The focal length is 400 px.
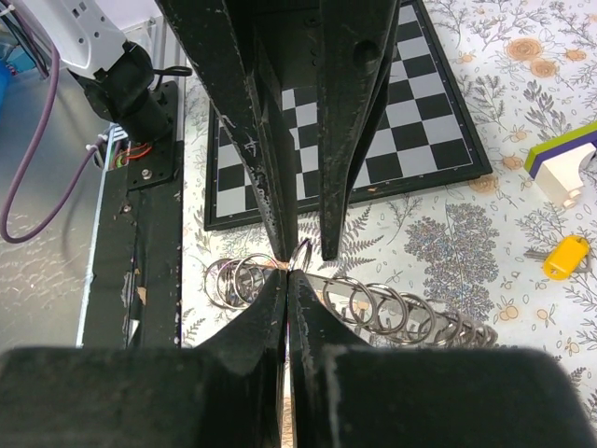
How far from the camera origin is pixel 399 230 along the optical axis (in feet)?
1.41

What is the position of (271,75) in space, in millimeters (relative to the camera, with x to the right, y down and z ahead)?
(-10, -55, 149)

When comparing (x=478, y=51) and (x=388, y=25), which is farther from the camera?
(x=478, y=51)

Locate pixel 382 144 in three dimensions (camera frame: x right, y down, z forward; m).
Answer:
(0.095, -0.090, 0.461)

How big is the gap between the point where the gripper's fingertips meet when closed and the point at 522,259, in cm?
31.8

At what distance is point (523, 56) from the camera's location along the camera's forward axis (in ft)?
1.64

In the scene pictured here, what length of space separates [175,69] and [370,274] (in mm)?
439

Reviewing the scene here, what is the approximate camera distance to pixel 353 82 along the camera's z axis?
12.0cm

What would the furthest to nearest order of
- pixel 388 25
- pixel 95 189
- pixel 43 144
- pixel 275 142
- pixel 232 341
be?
1. pixel 43 144
2. pixel 95 189
3. pixel 275 142
4. pixel 388 25
5. pixel 232 341

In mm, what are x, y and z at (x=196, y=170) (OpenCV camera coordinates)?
(-138, -72, 542)

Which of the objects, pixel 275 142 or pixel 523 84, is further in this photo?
pixel 523 84

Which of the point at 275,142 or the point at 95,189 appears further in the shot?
the point at 95,189

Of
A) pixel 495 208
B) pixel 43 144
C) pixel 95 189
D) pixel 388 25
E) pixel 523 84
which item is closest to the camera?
pixel 388 25

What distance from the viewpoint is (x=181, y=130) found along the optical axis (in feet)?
1.93

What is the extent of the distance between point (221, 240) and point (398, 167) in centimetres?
21.8

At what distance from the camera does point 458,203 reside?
42.6cm

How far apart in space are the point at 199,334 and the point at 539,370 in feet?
1.40

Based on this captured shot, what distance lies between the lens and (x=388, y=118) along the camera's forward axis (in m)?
0.48

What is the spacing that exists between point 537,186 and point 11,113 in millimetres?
854

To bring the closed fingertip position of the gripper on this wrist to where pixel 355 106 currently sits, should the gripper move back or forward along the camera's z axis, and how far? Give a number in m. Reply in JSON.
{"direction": "back", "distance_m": 0.024}

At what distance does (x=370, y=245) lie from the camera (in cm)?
42.8

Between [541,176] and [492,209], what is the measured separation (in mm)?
55

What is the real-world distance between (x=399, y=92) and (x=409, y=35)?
10.2cm

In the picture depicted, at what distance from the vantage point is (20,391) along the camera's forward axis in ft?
0.10

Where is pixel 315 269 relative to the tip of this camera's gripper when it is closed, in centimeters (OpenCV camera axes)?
(2.2, 2.8, 28.2)

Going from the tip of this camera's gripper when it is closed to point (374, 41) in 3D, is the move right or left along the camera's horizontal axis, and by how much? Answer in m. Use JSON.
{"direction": "right", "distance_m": 0.025}

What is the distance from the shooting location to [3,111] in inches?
29.28
